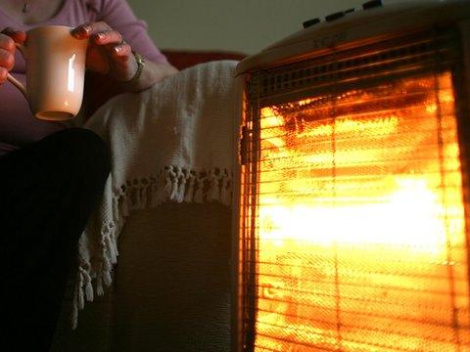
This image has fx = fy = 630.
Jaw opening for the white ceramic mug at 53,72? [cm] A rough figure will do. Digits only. 9
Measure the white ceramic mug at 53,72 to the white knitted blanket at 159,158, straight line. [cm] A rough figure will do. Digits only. 19
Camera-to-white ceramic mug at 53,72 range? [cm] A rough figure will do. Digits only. 75
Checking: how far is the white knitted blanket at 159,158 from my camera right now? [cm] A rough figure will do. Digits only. 85
